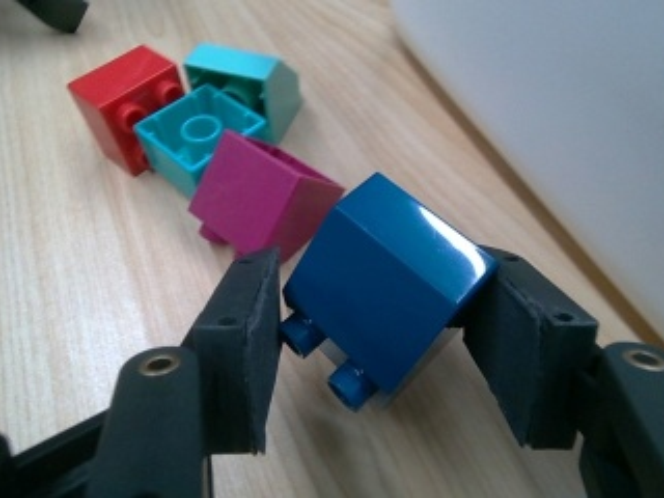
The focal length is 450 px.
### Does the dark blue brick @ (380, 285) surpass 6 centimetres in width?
no

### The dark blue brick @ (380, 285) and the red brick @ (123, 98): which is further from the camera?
the red brick

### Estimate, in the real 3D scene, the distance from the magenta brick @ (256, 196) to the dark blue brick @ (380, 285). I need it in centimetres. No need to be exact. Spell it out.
six centimetres

